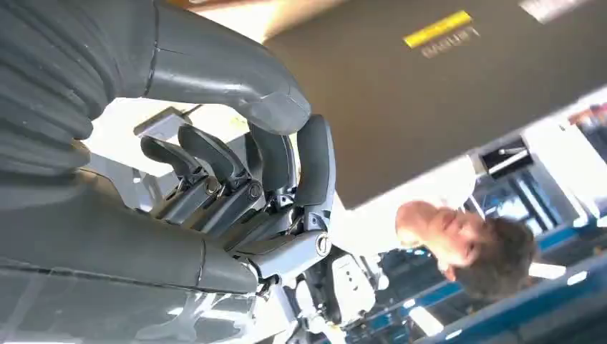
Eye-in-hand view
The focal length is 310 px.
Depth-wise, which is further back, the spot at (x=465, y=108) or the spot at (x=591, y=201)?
The spot at (x=591, y=201).
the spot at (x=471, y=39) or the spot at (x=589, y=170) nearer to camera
The spot at (x=471, y=39).
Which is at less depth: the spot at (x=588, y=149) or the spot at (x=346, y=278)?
The spot at (x=346, y=278).
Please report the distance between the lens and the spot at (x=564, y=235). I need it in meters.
Approximately 4.57 m.
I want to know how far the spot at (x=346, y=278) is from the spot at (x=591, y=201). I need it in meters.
Approximately 4.64 m.
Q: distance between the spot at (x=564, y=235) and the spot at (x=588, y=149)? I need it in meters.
Approximately 1.32 m.
